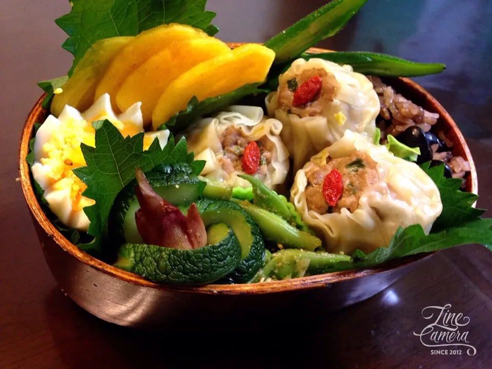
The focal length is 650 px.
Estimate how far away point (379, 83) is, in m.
0.29
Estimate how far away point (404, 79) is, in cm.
29.0
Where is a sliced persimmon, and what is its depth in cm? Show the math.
Location: (214, 79)
Endpoints: (152, 114), (272, 50)
Size in the image = √((272 − 152)² + (114 − 50)²) = 136 px
Actual size ≈ 5.2 cm
Depth = focal length × actual size / size in the image = 650 × 5.2 / 136 = 24.9 cm
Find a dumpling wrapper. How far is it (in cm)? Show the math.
Location: (374, 202)
Endpoints: (295, 208), (438, 192)
Size in the image = √((438 − 295)² + (208 − 192)²) = 144 px
Actual size ≈ 5.2 cm
Depth = focal length × actual size / size in the image = 650 × 5.2 / 144 = 23.5 cm
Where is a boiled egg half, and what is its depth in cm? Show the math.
Location: (71, 157)
Endpoints: (44, 197), (136, 103)
Size in the image = √((136 − 44)² + (197 − 103)²) = 132 px
Actual size ≈ 4.6 cm
Depth = focal length × actual size / size in the image = 650 × 4.6 / 132 = 22.7 cm
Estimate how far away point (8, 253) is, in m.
0.25
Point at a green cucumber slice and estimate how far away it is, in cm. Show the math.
Location: (184, 259)
Endpoints: (114, 265), (240, 253)
Size in the image = √((240 − 114)² + (265 − 253)²) = 127 px
Actual size ≈ 3.8 cm
Depth = focal length × actual size / size in the image = 650 × 3.8 / 127 = 19.4 cm
